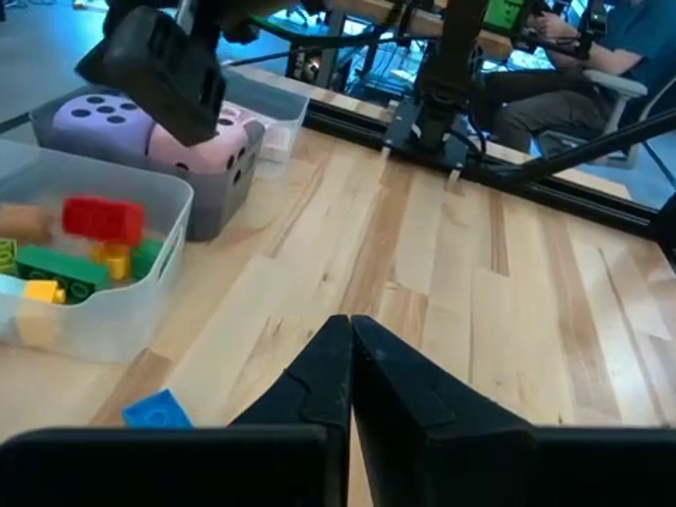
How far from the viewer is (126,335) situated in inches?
12.01

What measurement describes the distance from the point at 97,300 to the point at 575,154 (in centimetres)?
63.5

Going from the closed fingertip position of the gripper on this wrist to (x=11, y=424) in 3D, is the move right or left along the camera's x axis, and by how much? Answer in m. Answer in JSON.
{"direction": "left", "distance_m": 0.207}

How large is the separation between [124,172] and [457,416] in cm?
37.5

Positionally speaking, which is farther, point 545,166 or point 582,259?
point 545,166

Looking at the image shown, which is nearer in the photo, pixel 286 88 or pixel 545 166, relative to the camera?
pixel 545 166

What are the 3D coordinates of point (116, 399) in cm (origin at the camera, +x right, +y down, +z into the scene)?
(-15.1, 9.9, 29.9)

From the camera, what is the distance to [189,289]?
393 millimetres

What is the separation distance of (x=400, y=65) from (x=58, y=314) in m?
3.016

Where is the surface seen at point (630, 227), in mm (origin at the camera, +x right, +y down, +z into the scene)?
(428, -38, 688)

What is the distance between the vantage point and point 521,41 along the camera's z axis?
71.52 inches

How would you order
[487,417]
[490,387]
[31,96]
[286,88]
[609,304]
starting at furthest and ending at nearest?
[31,96] → [286,88] → [609,304] → [490,387] → [487,417]

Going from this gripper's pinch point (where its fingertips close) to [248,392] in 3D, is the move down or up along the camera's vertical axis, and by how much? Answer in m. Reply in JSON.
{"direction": "down", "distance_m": 0.081}

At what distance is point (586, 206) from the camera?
0.689 meters

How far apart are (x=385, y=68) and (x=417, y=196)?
253.2cm

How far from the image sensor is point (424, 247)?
1.745ft

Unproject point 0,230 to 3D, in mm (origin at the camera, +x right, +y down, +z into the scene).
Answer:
(-278, -19, 358)

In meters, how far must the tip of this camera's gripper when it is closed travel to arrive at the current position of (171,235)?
0.240

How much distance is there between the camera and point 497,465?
41 mm

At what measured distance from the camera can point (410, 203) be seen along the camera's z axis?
60.5 cm

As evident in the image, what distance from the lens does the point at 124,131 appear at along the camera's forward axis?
41.5 centimetres

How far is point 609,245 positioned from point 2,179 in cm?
71.3

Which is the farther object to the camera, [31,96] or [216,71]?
[31,96]

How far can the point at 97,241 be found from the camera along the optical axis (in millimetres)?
359

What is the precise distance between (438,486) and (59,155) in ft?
1.332

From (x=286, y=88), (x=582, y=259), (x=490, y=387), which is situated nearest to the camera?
(x=490, y=387)

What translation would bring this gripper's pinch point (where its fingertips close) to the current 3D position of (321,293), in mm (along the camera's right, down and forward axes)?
(-20, 18, 321)
